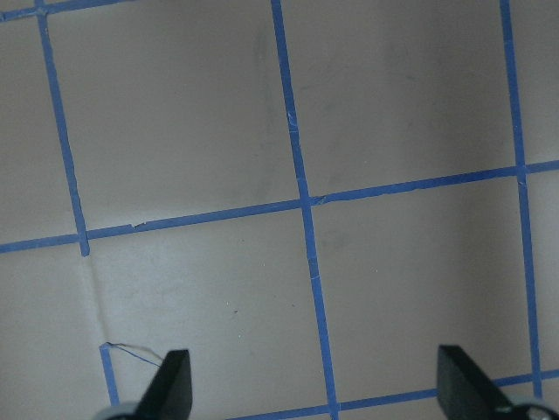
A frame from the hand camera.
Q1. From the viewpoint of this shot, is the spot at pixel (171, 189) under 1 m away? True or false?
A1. True

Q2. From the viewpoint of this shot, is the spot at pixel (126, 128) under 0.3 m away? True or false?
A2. False

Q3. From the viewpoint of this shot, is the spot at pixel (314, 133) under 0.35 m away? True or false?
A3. False

